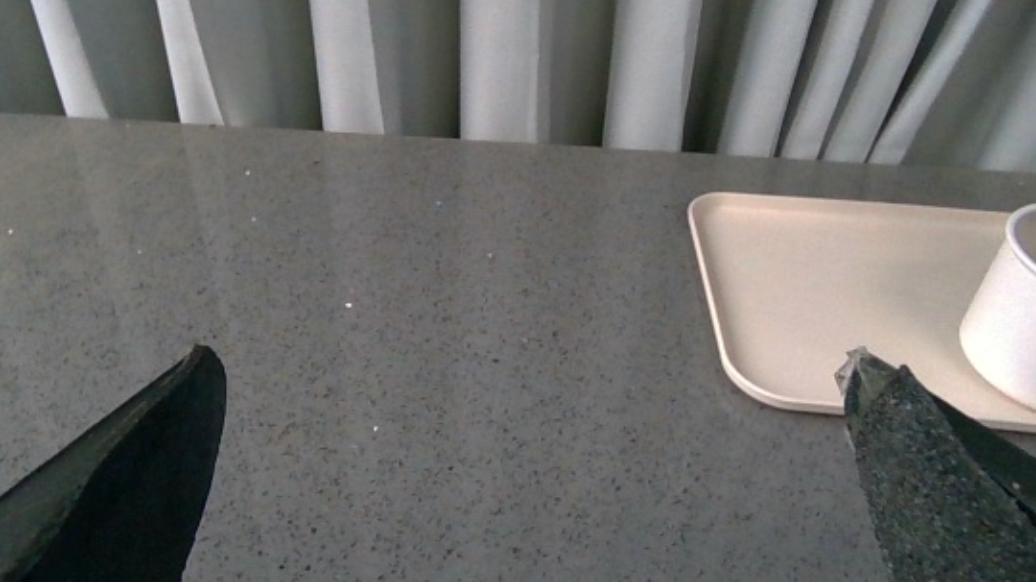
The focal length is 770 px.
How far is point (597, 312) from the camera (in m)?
0.48
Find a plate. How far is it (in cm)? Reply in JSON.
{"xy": [825, 281], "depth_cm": 51.7}
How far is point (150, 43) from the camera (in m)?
0.71
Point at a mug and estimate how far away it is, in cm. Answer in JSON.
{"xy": [1029, 329], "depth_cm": 39.0}
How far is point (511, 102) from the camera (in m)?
0.68
